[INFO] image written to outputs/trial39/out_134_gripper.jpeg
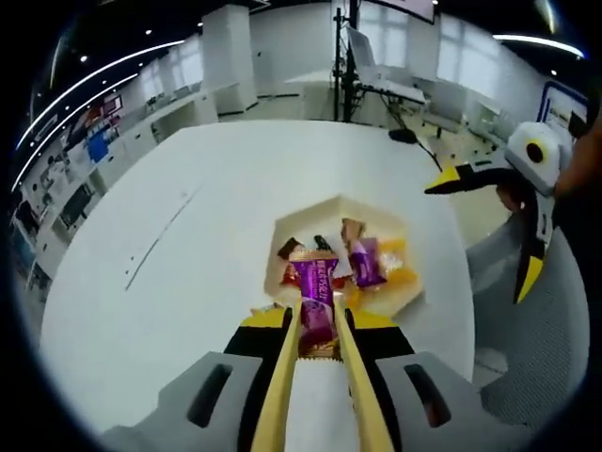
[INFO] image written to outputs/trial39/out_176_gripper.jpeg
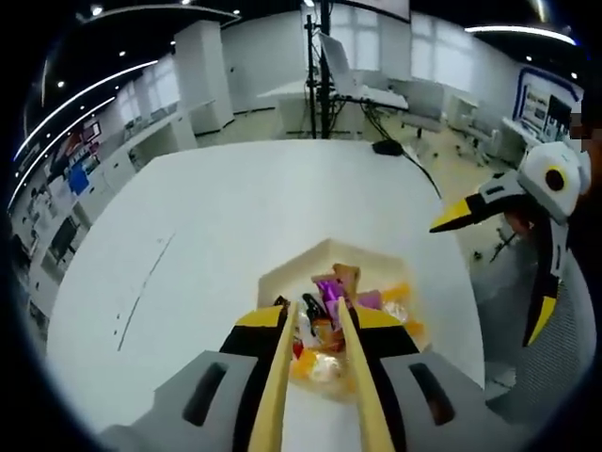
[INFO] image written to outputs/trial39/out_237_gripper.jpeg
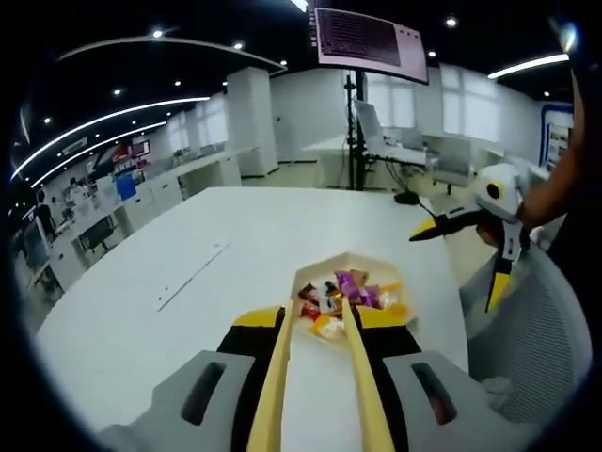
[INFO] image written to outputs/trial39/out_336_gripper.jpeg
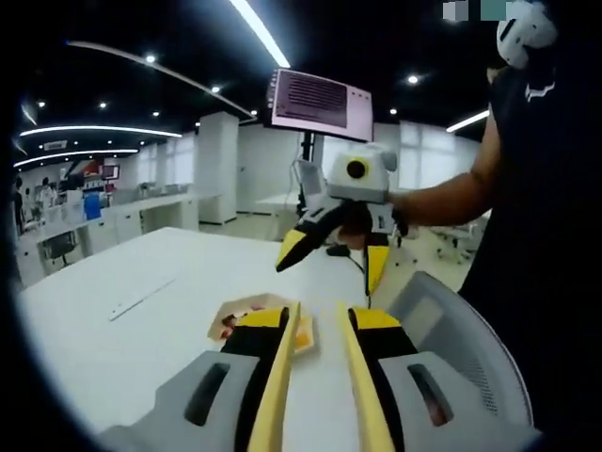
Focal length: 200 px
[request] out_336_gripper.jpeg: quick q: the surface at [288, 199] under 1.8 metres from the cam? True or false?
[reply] false
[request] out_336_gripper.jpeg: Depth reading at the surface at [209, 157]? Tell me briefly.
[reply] 3.807 metres or so.
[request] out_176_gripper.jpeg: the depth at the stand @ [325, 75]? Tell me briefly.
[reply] Looks like 0.620 metres.
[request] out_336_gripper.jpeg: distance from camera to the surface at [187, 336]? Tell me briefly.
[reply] 0.295 metres, roughly.
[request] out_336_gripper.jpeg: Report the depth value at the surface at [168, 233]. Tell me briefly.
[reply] Close to 0.941 metres.
